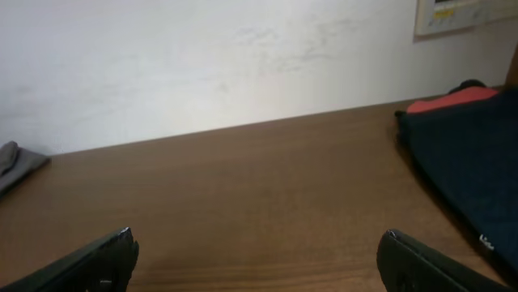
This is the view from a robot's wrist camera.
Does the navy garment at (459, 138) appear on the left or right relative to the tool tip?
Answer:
right
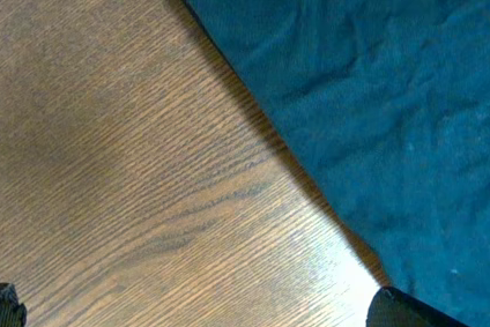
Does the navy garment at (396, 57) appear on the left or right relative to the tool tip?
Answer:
right
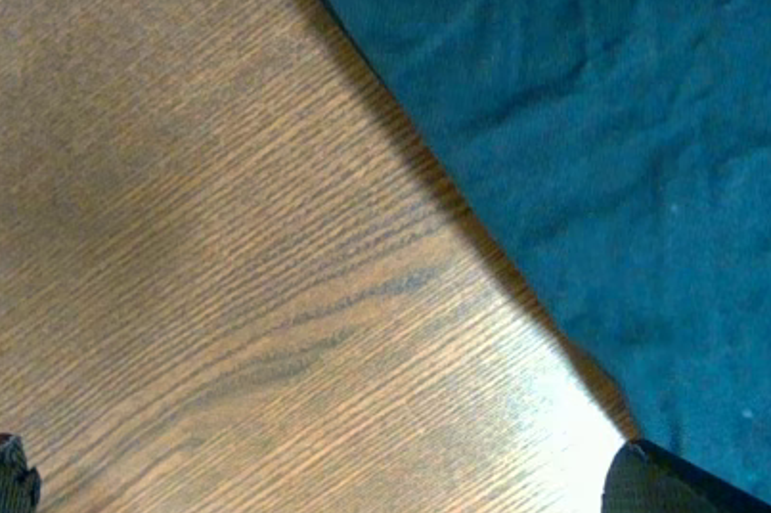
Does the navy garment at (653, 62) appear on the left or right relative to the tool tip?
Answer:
right
